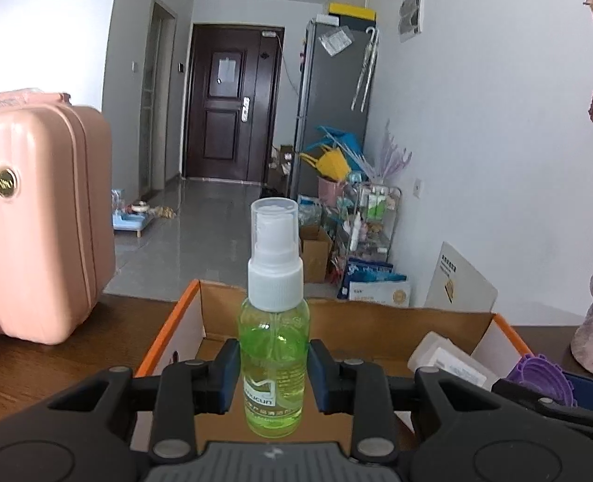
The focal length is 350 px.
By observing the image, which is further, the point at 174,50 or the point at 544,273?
the point at 174,50

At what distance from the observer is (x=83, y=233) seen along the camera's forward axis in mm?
278

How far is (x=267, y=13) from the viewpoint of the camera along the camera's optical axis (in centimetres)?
366.6

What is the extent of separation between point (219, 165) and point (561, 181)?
13.577ft

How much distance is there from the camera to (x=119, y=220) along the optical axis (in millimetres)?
2407

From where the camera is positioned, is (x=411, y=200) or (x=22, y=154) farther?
(x=411, y=200)

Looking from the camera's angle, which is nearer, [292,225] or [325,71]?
[292,225]

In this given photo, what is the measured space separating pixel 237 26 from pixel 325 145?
8.312 ft

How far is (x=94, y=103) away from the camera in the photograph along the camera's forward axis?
6.643ft

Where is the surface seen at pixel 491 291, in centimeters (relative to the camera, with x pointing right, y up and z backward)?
(60.8, -14.7, -95.4)

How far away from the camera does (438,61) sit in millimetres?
1398

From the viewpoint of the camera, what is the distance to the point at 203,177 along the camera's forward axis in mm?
4433

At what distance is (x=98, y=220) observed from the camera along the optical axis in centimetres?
31.3

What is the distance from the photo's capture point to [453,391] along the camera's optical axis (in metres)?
0.085

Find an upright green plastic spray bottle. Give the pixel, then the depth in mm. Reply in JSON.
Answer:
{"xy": [273, 347], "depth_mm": 127}

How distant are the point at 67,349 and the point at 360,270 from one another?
1.586 metres

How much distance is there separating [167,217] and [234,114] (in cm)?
189.5

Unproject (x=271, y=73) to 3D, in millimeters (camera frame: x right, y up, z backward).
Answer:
(-291, 2105, -4009)
